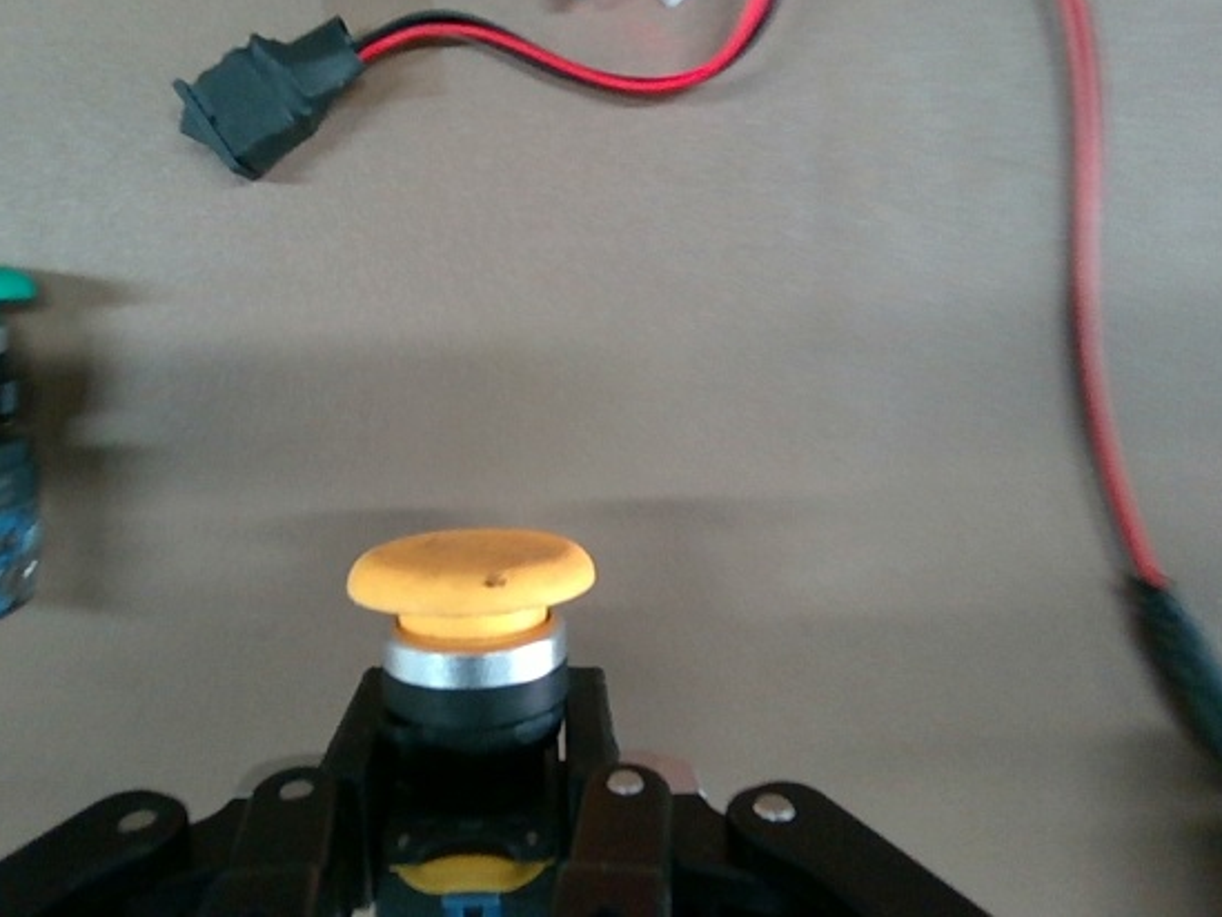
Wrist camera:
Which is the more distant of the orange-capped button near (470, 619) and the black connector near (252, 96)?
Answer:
black connector
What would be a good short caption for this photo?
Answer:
A black gripper holding an orange-yellow push button near some loose wires.
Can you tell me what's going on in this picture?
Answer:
A black gripper holds a push button with an orange-yellow mushroom-shaped cap over a plain brownish-grey surface, with red and black wiring lying nearby and a green-topped item partly visible at the left edge.
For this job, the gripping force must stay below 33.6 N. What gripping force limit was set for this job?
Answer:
The gripping force must stay below 33.6 N.
